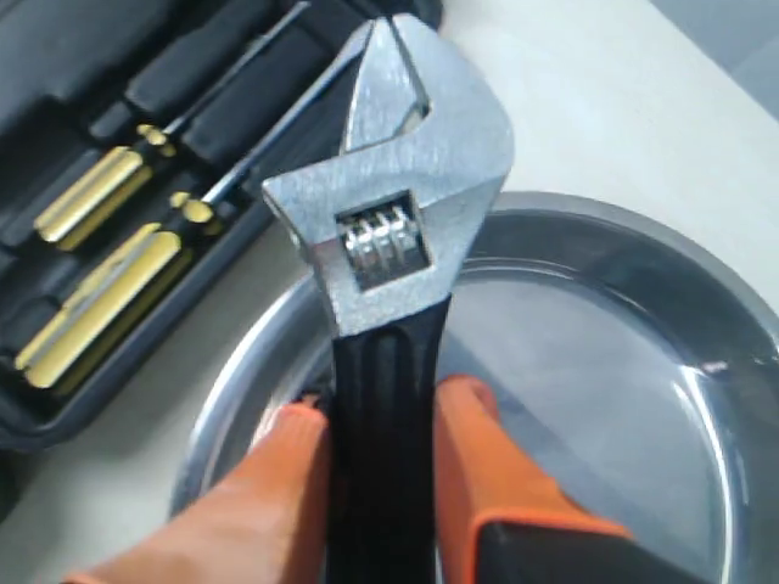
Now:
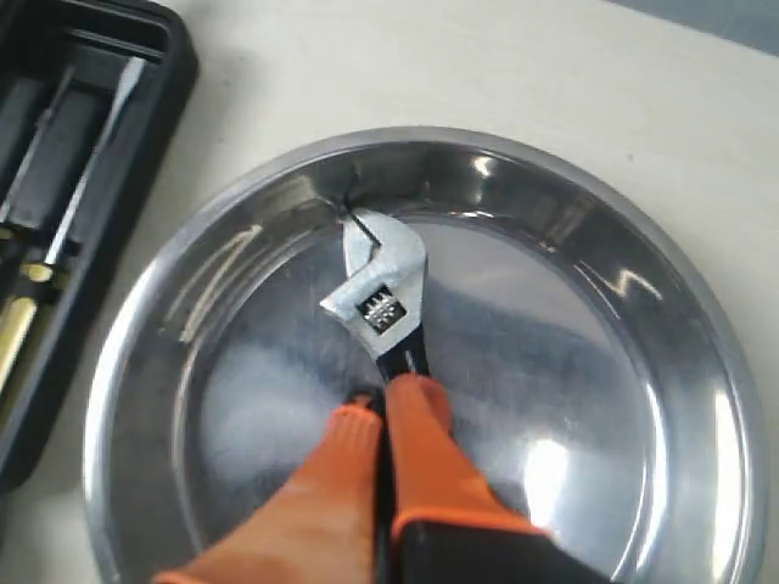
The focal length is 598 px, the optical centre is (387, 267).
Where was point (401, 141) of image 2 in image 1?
[627, 237]
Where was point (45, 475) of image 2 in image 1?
[103, 431]
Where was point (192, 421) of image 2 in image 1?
hidden
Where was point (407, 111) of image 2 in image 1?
[603, 190]
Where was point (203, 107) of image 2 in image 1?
hidden
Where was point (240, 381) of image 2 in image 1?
hidden
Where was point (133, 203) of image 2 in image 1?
hidden
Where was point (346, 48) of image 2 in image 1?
[565, 98]
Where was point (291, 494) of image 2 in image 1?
on the gripper
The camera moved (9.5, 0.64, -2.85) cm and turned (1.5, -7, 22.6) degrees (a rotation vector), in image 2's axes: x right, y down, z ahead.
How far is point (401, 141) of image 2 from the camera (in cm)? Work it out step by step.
In image 1: (627, 237)
Lens distortion: small
Corrected for the turn = (627, 237) rotated by (-1.5, 7, -22.6) degrees = (685, 142)
Parallax in x = 685 - 401 = 284 px
Pixels from centre = 685 - 387 = 298 px
Depth = (focal length * move right - pixels from centre * move ahead) / parallax = (598 * 9.5 - 298 * (-2.85)) / 284 = (5681 - (-849.3)) / 284 = 6530.3 / 284 = 23.0 cm
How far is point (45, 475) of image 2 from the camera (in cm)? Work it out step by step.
In image 1: (103, 431)
Lens distortion: small
Corrected for the turn = (103, 431) rotated by (-1.5, 7, -22.6) degrees = (267, 520)
Parallax in x = 267 - 45 = 222 px
Pixels from centre = 267 - 387 = -120 px
Depth = (focal length * move right - pixels from centre * move ahead) / parallax = (598 * 9.5 - (-120) * (-2.85)) / 222 = (5681 - 342) / 222 = 5339 / 222 = 24.0 cm
